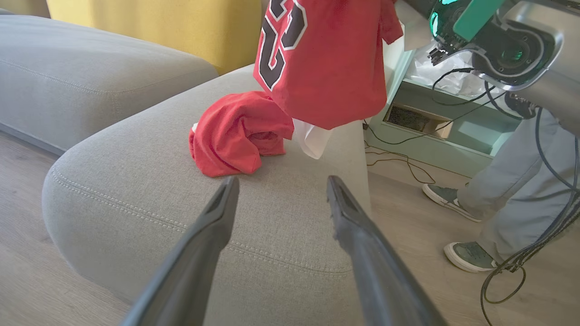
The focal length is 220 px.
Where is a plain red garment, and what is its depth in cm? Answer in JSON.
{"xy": [231, 136], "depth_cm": 31.9}
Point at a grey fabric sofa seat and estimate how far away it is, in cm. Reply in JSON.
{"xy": [136, 181], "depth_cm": 31.8}
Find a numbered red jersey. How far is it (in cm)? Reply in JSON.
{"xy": [326, 68], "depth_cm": 22.7}
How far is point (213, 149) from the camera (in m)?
0.324
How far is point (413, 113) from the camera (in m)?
1.296
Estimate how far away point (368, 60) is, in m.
0.226
